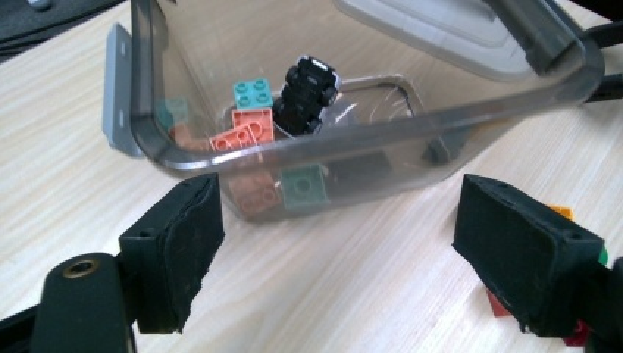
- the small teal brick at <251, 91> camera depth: 28 cm
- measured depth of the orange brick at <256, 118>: 26 cm
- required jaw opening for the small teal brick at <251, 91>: 3 cm
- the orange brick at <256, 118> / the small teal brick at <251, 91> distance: 3 cm
